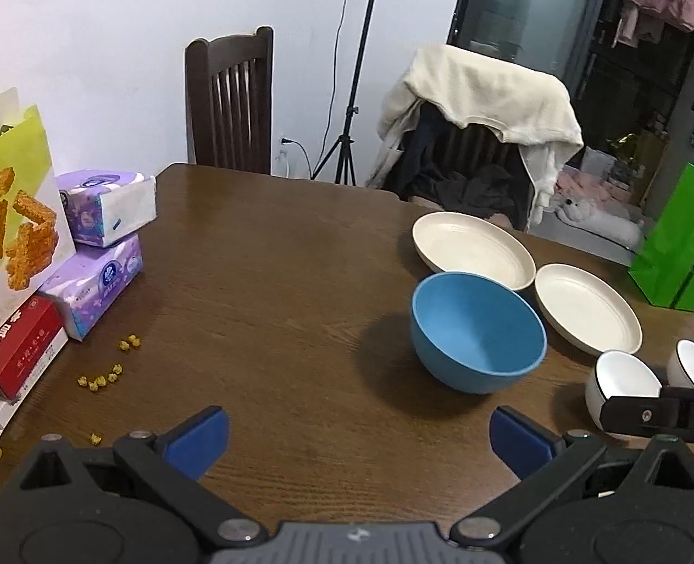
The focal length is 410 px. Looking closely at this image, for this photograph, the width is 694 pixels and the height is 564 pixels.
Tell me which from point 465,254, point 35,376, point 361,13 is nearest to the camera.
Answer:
point 35,376

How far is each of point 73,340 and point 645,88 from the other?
4.48 metres

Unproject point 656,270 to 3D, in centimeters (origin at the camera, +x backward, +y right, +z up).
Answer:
(-62.5, 59.1, 3.3)

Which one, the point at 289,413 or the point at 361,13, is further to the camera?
the point at 361,13

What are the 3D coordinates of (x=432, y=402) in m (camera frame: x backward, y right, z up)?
(-0.400, 0.087, -0.122)

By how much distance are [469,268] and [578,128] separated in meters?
1.01

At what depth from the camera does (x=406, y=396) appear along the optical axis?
401 mm

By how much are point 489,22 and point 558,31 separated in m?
0.36

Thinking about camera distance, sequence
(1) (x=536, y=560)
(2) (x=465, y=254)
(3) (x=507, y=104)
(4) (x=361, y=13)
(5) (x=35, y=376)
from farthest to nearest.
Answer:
(4) (x=361, y=13) > (3) (x=507, y=104) > (2) (x=465, y=254) > (5) (x=35, y=376) > (1) (x=536, y=560)

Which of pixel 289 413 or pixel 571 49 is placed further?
pixel 571 49

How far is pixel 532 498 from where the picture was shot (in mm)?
63

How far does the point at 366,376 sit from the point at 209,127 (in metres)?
0.65

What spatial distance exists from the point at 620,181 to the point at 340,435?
4.11 metres

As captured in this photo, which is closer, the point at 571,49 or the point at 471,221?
the point at 471,221

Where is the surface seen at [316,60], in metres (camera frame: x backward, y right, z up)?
(-1.648, -0.143, 0.991)

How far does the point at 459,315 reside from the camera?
46.5 centimetres

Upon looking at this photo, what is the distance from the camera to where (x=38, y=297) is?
1.108 ft

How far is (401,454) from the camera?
0.35 metres

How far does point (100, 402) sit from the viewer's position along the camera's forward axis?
332mm

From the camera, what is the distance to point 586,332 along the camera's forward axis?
523 mm

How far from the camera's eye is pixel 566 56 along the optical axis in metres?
1.61

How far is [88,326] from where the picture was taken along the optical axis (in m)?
0.38

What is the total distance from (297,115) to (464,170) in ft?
2.58
